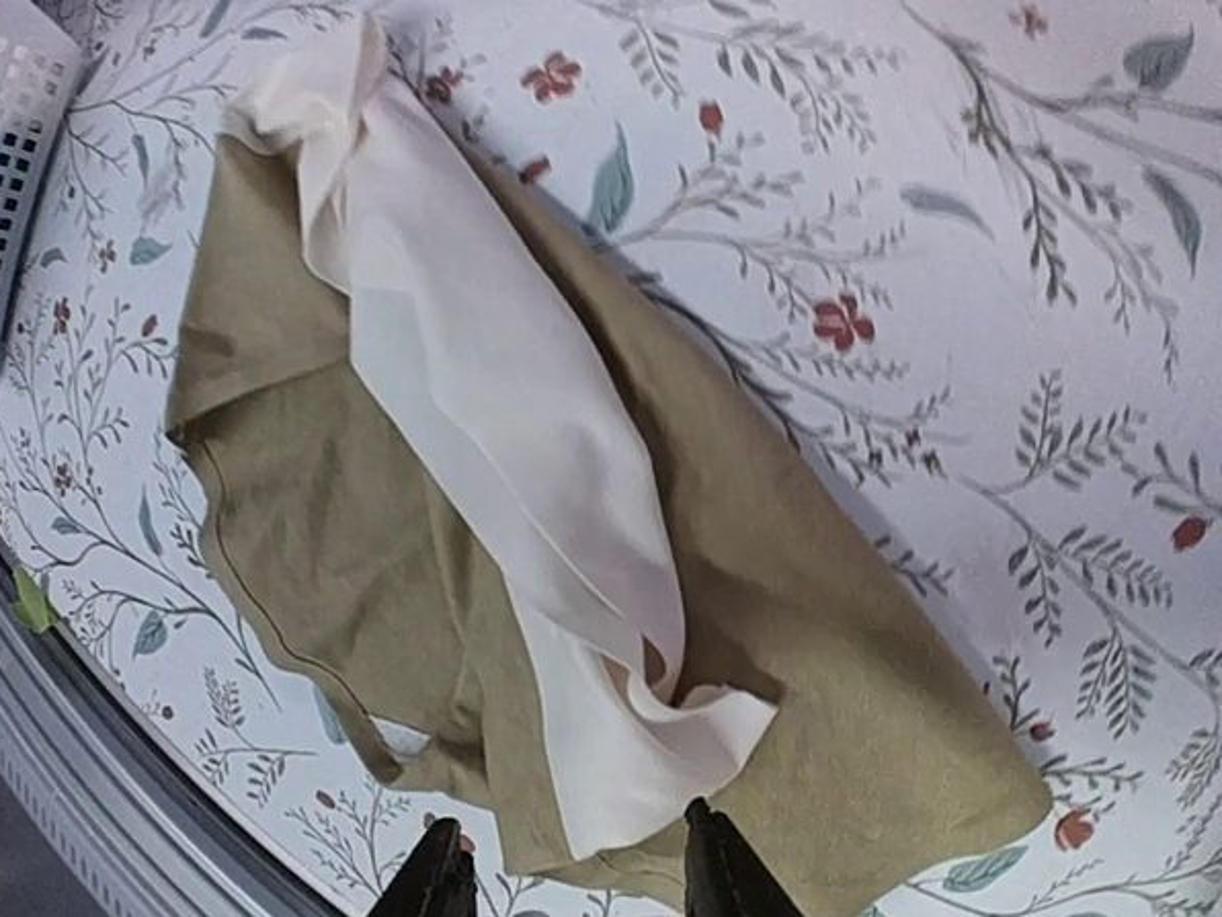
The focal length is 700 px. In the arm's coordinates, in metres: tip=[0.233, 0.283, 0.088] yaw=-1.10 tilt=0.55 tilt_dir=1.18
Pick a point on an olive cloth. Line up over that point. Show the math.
Olive cloth: at (886, 770)
Spot straight below the gripper: (665, 729)
Offset right in the image ≈ 0.049 m
Offset up in the image ≈ -0.018 m
Image right, in the arm's axes = (cos(yaw), sin(yaw)) = (cos(-1.10), sin(-1.10)) = (0.454, -0.891)
Image up, in the arm's axes = (-sin(yaw), cos(yaw)) = (0.891, 0.454)
Move = offset right × image right + offset up × image up = 0.049 × (0.454, -0.891) + (-0.018) × (0.891, 0.454) = (0.006, -0.052) m
Goal = tip + move = (0.233, 0.283) + (0.006, -0.052) = (0.239, 0.231) m
Distance to move = √(0.006² + (-0.052)²) = 0.052 m
Lined up before the move (within 0.02 m)? 0.052 ≥ 0.02, so no
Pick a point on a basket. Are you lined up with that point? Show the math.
Basket: at (21, 81)
Spot straight below the gripper: (665, 729)
Offset right in the image ≈ -0.292 m
Offset up in the image ≈ 0.249 m
Image right, in the arm's axes = (cos(yaw), sin(yaw)) = (cos(-1.10), sin(-1.10)) = (0.454, -0.891)
Image up, in the arm's axes = (-sin(yaw), cos(yaw)) = (0.891, 0.454)
Move = offset right × image right + offset up × image up = -0.292 × (0.454, -0.891) + 0.249 × (0.891, 0.454) = (0.089, 0.373) m
Goal = tip + move = (0.233, 0.283) + (0.089, 0.373) = (0.322, 0.656) m
Distance to move = √(0.089² + 0.373²) = 0.383 m
Lined up (within 0.02 m)? 0.383 ≥ 0.02, so no
